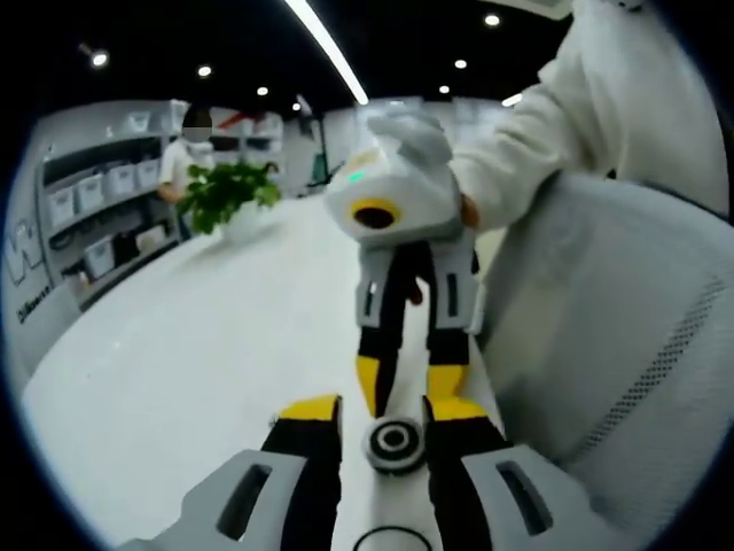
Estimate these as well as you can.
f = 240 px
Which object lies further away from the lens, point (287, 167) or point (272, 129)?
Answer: Point (287, 167).
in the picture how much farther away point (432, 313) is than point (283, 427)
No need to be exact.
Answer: 8 centimetres.
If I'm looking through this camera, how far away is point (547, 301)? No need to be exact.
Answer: 18 centimetres.
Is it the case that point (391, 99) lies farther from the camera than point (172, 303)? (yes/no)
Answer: Yes.
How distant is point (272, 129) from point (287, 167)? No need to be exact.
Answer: 104 centimetres.
